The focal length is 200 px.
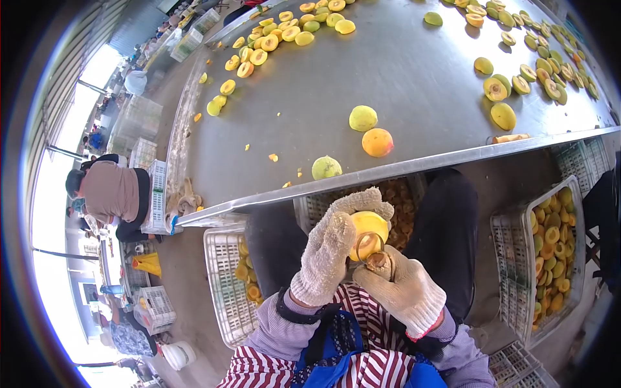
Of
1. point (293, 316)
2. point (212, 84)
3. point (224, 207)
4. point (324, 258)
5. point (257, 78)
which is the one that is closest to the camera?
point (324, 258)

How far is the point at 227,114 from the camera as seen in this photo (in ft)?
1.855

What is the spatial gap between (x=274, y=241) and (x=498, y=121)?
54.3cm

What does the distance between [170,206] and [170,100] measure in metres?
2.160

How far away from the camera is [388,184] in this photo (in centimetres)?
72.4

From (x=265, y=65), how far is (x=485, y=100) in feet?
2.196

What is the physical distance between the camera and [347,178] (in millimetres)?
336

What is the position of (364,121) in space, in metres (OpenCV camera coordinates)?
(0.075, -0.147, 0.368)

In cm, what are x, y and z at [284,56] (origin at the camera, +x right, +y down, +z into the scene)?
(-13.7, -45.8, 52.5)

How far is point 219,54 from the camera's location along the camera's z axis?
2.336 feet

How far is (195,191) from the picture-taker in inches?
22.36

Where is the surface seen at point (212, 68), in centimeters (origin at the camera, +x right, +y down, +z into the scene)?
(-56.2, -62.2, 70.5)

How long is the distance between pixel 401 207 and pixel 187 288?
5.131 feet

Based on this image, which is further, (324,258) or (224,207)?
(224,207)

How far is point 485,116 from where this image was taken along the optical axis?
30.7 centimetres

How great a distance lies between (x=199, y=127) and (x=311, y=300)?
74.1 centimetres

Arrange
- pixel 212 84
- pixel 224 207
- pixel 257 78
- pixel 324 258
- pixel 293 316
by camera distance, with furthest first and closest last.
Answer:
pixel 212 84 > pixel 257 78 > pixel 224 207 > pixel 293 316 > pixel 324 258

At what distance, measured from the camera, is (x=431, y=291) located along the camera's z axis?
19.6 centimetres

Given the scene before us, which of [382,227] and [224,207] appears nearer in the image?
[382,227]

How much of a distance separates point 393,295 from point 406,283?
0.019m

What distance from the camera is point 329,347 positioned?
0.832ft

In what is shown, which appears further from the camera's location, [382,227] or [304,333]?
[304,333]

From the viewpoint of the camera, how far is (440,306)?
0.180 metres
